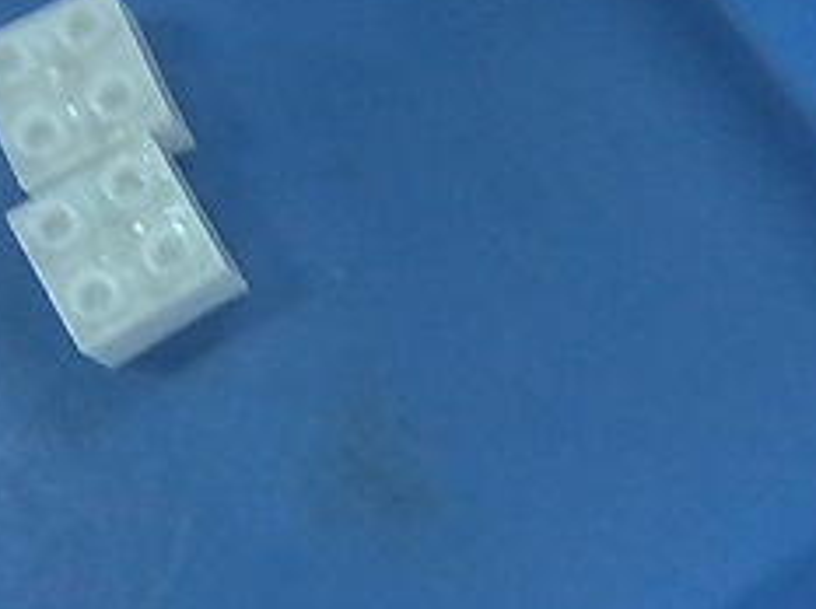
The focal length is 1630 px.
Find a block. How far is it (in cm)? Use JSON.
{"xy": [120, 246], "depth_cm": 31.0}
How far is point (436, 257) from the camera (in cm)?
32.4
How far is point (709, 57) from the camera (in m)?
0.324
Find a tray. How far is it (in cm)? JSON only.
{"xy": [698, 418], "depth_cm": 31.4}
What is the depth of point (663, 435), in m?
0.314
